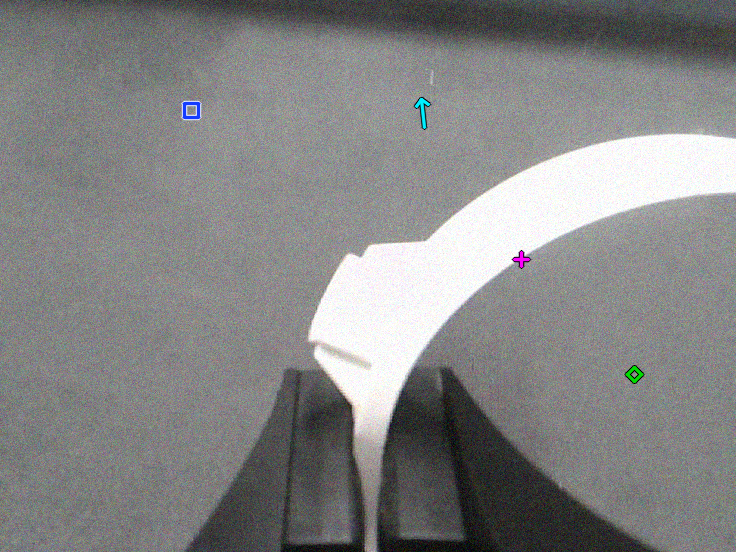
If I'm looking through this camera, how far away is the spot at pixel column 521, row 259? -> approx. 20.4 inches
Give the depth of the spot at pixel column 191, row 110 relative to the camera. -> approx. 27.6 inches
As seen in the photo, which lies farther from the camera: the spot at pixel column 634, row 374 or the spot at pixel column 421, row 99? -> the spot at pixel column 421, row 99
